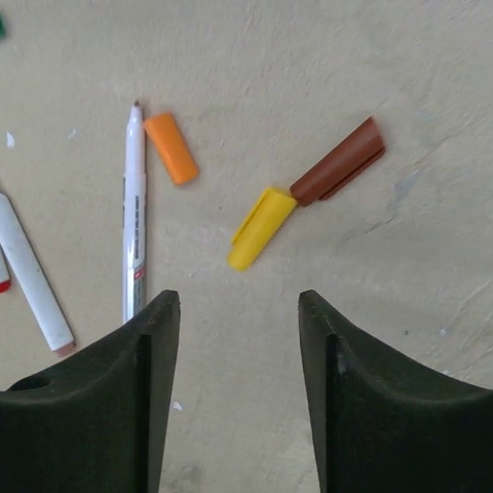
Please work out how wide the yellow cap at x=275, y=204 is. Give it in mm. Just the number.
15
How long is the dark red-brown cap at x=361, y=148 in actual size, in mm? Just the number.
40
Can you estimate how wide the dark red-brown cap at x=361, y=148 actually is, in mm? Just the number.
13
Between the orange cap at x=160, y=127 and the dark red-brown cap at x=361, y=148, what's the distance, in mm? Just the number.
83
